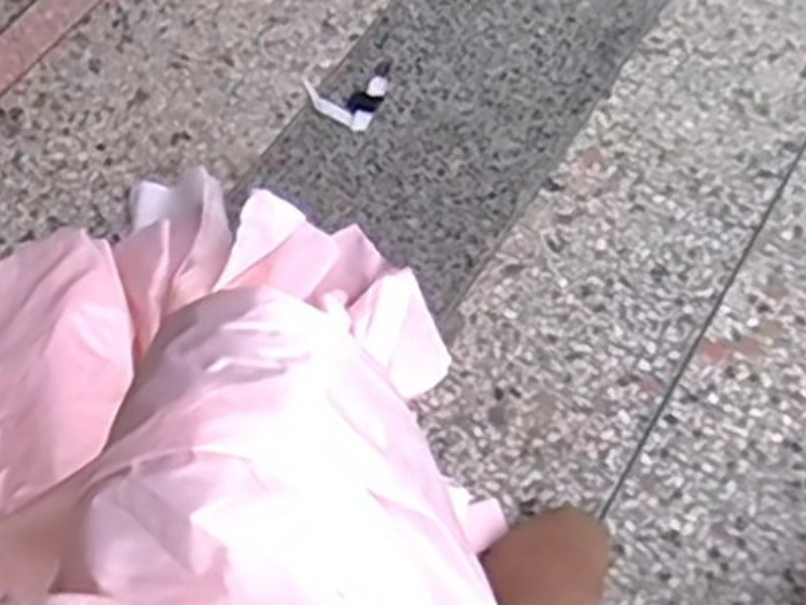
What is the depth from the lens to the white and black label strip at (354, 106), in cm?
112.4
